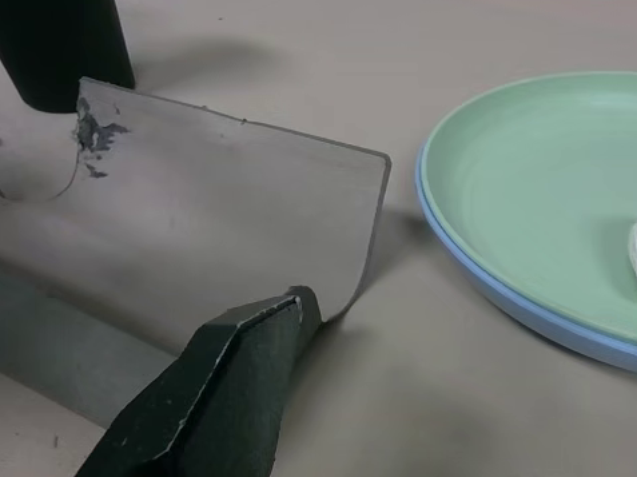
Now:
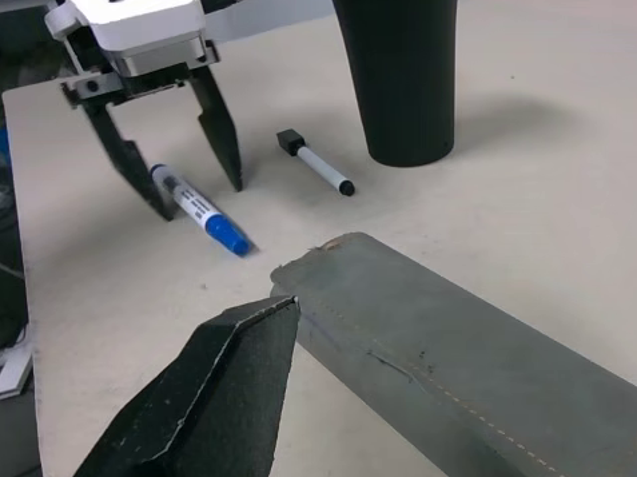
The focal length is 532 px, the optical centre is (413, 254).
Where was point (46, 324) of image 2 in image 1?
out of view
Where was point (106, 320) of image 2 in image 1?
out of view
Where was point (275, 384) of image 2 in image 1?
on the gripper
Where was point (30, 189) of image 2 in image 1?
out of view
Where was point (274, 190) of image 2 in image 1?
out of view
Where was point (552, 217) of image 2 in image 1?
hidden
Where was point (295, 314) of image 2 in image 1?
on the gripper
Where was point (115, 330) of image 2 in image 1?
out of view
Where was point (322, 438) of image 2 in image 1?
out of view
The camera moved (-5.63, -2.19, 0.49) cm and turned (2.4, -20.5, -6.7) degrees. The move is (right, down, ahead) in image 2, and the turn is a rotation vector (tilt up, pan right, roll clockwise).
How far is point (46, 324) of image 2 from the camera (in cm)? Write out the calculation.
Match in image 1: out of view, so can't triangulate
Depth by eye: about 24.6 cm
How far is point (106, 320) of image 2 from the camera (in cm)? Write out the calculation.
Match in image 1: out of view, so can't triangulate
Depth by eye: about 24.3 cm
